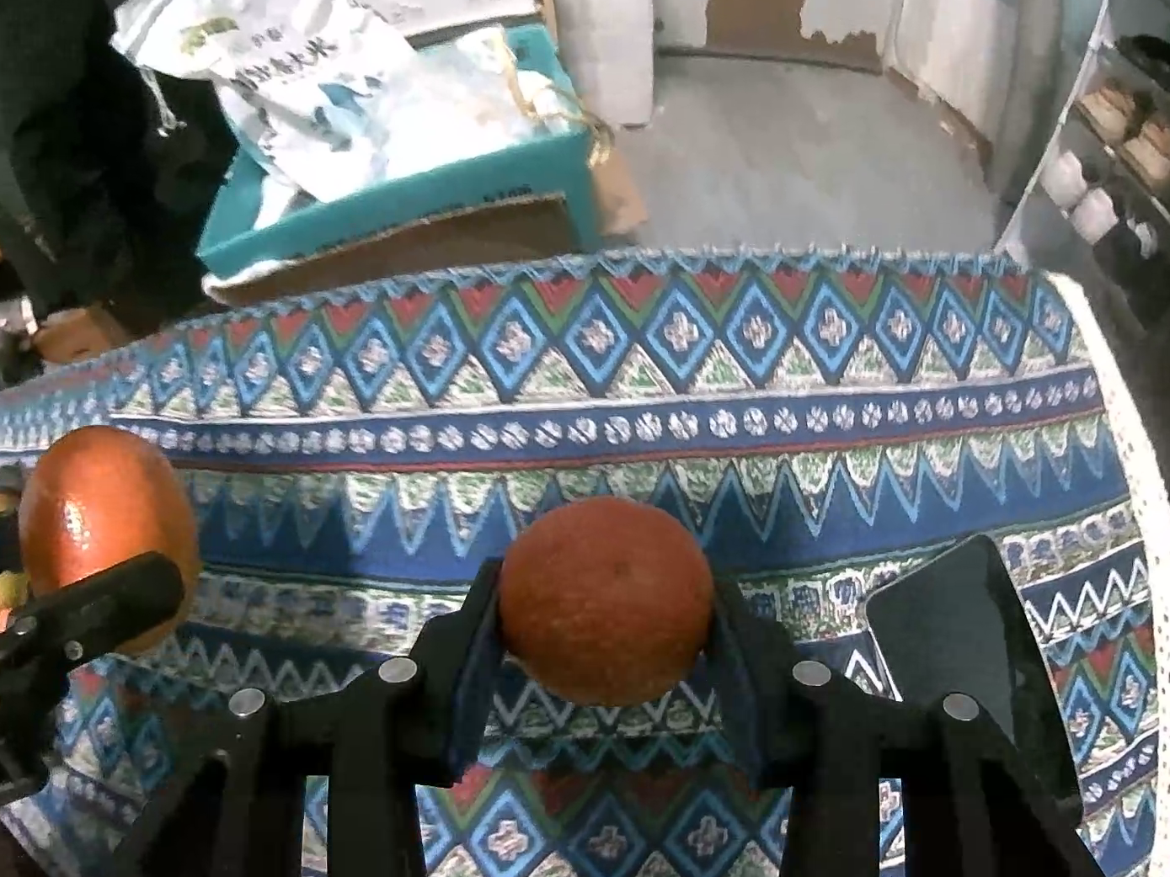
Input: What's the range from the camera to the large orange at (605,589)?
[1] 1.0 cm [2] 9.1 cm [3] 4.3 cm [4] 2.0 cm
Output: [2] 9.1 cm
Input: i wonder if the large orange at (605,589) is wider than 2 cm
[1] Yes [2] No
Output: [1] Yes
